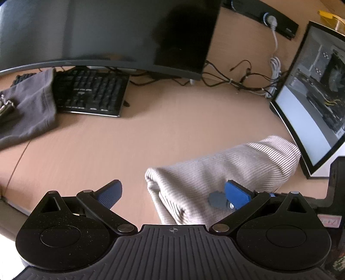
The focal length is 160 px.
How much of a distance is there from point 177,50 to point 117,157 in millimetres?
262

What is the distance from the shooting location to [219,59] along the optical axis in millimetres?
506

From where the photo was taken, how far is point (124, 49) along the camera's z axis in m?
0.321

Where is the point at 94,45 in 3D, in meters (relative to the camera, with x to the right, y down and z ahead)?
(-0.186, -0.234, 0.308)

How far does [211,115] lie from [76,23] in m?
0.431

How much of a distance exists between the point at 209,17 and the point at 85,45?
29.5 centimetres

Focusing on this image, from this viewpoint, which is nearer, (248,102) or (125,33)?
(125,33)

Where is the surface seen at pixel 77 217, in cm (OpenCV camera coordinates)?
(-4.4, 3.5, 6.1)

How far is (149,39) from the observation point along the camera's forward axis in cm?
30.6

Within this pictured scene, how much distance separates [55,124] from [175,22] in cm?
35.1

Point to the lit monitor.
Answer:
[312,112]

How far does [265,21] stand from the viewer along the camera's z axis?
0.358 metres

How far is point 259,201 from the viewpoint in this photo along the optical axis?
7.9 centimetres

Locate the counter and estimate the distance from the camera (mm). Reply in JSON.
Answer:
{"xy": [129, 151], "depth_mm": 303}

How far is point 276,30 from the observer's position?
1.269 ft

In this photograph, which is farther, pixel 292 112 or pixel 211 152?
pixel 292 112

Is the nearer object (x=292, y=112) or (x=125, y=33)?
(x=125, y=33)

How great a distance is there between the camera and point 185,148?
0.327 meters

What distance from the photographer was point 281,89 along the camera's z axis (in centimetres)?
49.4
